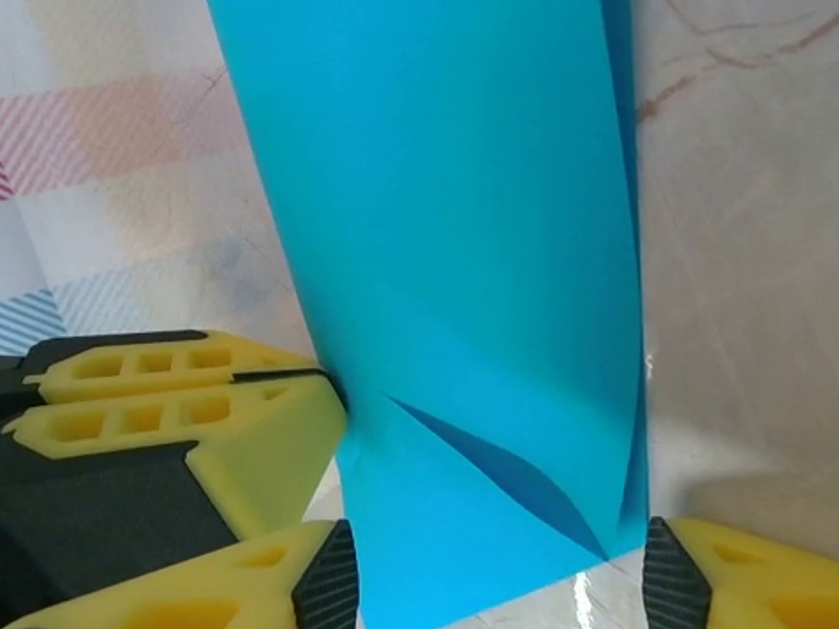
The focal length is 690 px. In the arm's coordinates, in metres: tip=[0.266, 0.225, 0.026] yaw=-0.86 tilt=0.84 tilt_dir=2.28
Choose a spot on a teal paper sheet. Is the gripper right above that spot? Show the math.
Teal paper sheet: pixel (409, 16)
Spot straight below the gripper: (588, 492)
Error right in the picture ≈ -0.033 m
Error up in the picture ≈ 0.065 m
Picture right, in the arm's axes = (cos(yaw), sin(yaw)) = (cos(-0.86), sin(-0.86)) = (0.652, -0.758)
Picture up, in the arm's axes = (-sin(yaw), cos(yaw)) = (0.758, 0.652)
Move = error right · picture right + error up · picture up = -0.033 · (0.652, -0.758) + 0.065 · (0.758, 0.652) = (0.028, 0.067) m
Goal = tip + move = (0.266, 0.225) + (0.028, 0.067) = (0.294, 0.292) m
Length of the move = √(0.028² + 0.067²) = 0.073 m
Lined up (within 0.02 m)? 0.073 ≥ 0.02, so no
